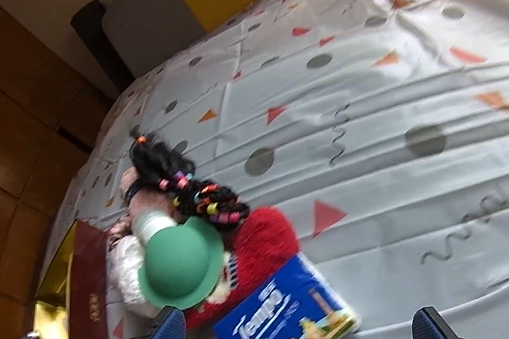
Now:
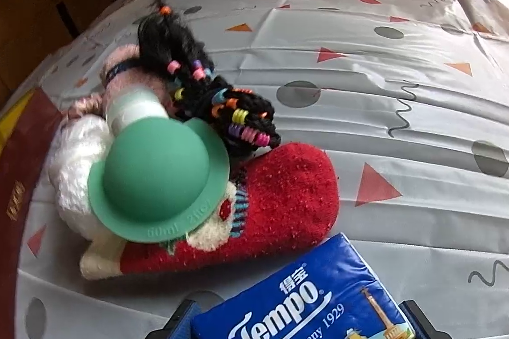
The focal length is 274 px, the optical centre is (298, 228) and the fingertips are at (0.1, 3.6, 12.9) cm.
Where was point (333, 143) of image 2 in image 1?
[289, 194]
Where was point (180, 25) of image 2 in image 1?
[157, 145]
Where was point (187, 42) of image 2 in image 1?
[165, 160]
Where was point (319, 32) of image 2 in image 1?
[266, 92]
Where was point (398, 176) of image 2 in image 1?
[342, 199]
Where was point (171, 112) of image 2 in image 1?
[177, 216]
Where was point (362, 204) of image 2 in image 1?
[318, 234]
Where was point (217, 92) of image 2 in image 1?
[195, 195]
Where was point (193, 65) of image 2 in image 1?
[175, 178]
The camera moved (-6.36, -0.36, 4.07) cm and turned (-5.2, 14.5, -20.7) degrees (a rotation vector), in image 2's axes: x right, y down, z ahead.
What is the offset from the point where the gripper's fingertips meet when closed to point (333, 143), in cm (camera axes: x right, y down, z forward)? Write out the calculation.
In image 1: (289, 194)
Lens distortion: small
Without the rotation = (289, 194) rotated by (5.2, -14.5, 20.7) degrees = (236, 153)
Shift in x = 236 - 333 = -97 px
Pixels from centre = 236 - 298 = -62 px
Depth = (focal length * move right - pixels from centre * move ahead) / shift = (274 * (-6.36) - (-62) * 4.07) / (-97) = (-1742.64 - (-252.34)) / (-97) = -1490.3 / (-97) = 15.4 cm
Right of the camera ~ 2.0 cm
Down from the camera ~ -5.0 cm
From the fingertips = (right, down, depth) - fingertips = (2.0, -5.0, 15.4) - (0.1, 3.6, 12.9) = (1.9, -8.6, 2.5) cm
Between the fingers? no
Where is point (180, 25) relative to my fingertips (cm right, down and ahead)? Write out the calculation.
In image 1: (157, 145)
Lens distortion: too large to triangulate
Depth ~ 13.5 cm
Right of the camera ~ -8.0 cm
Down from the camera ~ -13.8 cm
From the fingertips = (right, down, depth) - fingertips = (-8.0, -13.8, 13.5) - (0.1, 3.6, 12.9) = (-8.1, -17.4, 0.6) cm
Between the fingers? no
